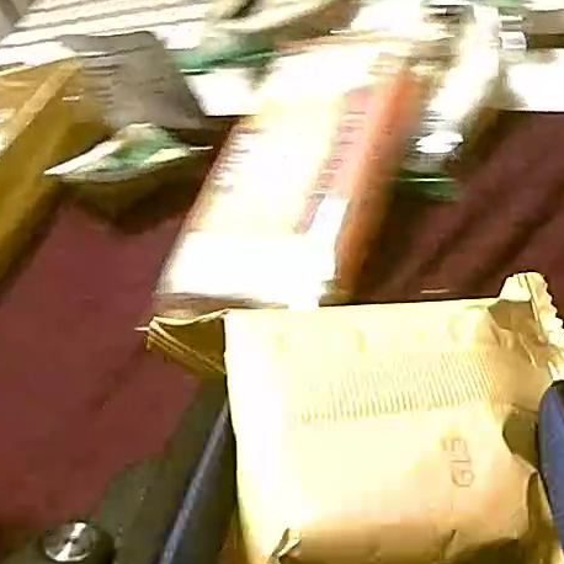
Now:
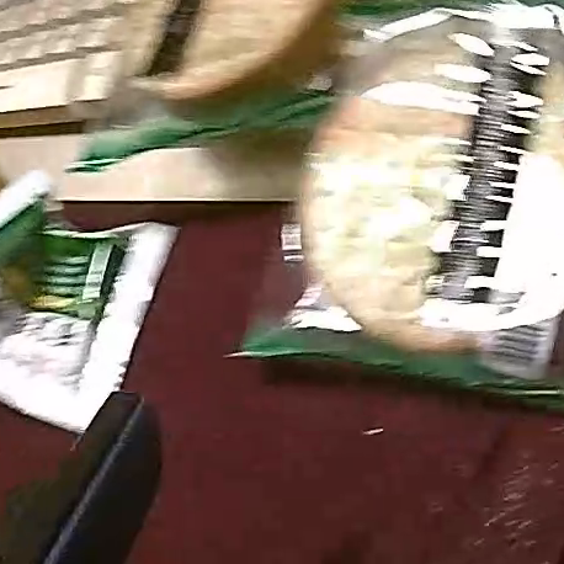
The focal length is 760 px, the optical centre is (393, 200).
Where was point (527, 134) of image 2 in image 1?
[450, 50]
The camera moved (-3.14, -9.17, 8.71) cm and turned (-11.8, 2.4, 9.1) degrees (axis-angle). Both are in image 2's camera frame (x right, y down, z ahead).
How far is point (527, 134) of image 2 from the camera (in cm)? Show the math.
Same point in image 1: (450, 50)
Lens distortion: small
With the camera's turn undone = (450, 50) rotated by (11.8, -2.4, -9.1) degrees = (382, -126)
Parallax in y = -126 − 134 = -260 px
Pixels from centre = -126 − 200 = -326 px
Depth = (focal length × move down − pixels from centre × move ahead) / parallax = (760 × (-9.17) − (-326) × 8.71) / (-260) = (-6969.2 − (-2839.46)) / (-260) = -4129.74 / (-260) = 15.9 cm
